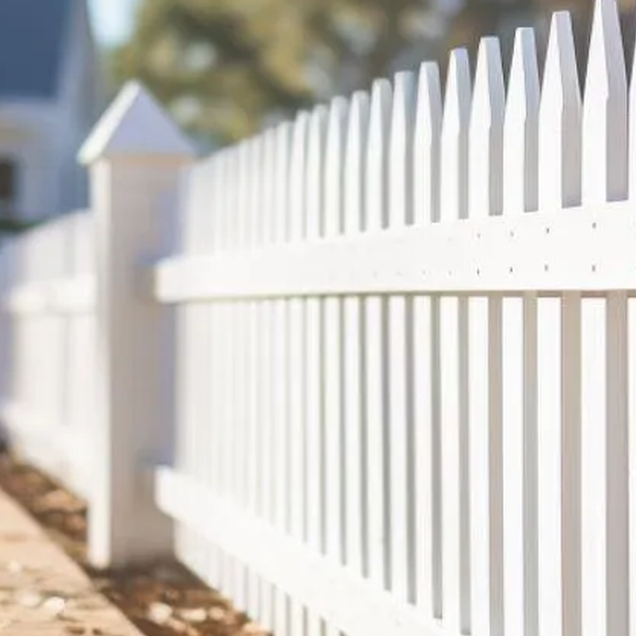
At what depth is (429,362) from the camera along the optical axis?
389cm

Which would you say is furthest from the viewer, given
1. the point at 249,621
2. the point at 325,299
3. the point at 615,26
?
the point at 249,621

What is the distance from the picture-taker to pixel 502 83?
353 cm

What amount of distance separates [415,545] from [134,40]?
172 ft

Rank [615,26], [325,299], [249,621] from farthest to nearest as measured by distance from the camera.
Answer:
[249,621] → [325,299] → [615,26]

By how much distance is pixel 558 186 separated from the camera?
3108mm

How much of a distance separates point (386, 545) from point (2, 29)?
1267 inches

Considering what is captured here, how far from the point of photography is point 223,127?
5381 centimetres

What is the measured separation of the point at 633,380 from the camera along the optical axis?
9.30ft

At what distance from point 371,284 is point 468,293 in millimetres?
622

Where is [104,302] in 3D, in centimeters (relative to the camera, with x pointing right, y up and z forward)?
(-79, 6, 674)

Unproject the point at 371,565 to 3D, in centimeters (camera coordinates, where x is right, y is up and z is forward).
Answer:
(13, -58, 421)

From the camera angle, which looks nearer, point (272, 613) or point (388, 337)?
point (388, 337)

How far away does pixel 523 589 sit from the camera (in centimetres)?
328

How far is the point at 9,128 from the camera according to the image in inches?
1362

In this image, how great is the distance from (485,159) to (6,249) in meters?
8.74

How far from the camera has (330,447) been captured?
4.55 meters

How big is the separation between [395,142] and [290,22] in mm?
48816

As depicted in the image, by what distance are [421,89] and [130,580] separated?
298 cm

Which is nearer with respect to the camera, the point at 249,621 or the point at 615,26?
the point at 615,26

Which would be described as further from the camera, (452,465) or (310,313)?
(310,313)

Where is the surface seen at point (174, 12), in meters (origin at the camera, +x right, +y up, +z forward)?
(-4.14, 8.82, 52.38)

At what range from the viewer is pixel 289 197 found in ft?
16.2
